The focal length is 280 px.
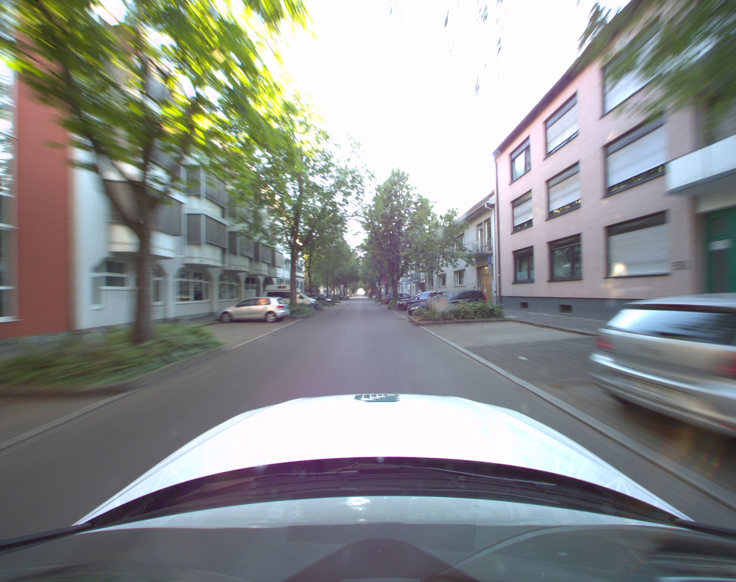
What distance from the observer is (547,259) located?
13648 mm

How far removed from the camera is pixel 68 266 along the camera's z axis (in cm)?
1014

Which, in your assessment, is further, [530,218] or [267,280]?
[267,280]

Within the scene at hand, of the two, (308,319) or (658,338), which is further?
(308,319)

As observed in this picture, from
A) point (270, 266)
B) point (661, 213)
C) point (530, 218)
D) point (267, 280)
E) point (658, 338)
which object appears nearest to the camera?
point (658, 338)

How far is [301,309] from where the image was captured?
63.1 ft

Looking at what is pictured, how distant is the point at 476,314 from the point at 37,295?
662 inches

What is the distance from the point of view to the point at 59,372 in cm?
478

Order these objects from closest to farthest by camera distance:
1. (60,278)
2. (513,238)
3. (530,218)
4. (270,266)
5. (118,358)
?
(118,358)
(60,278)
(530,218)
(513,238)
(270,266)

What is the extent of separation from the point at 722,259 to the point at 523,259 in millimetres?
9325

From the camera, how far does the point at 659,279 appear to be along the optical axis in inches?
335

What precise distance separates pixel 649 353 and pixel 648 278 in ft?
27.8

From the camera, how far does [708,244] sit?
24.8 ft

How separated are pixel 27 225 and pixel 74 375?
26.8 ft

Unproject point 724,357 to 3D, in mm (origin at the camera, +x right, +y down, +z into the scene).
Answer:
(3090, 592, 2422)

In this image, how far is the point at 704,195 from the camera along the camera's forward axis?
7.51 meters

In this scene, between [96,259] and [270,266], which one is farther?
[270,266]

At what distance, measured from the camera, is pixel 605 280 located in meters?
10.4

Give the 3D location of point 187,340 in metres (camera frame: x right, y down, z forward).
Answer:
(-4.48, 1.22, 6.66)

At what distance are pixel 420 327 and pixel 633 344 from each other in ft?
31.0

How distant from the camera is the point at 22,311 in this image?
8747 millimetres

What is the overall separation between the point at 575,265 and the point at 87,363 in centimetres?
1604

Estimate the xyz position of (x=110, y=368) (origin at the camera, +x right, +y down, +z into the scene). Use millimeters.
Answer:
(-4696, 1392, 4926)
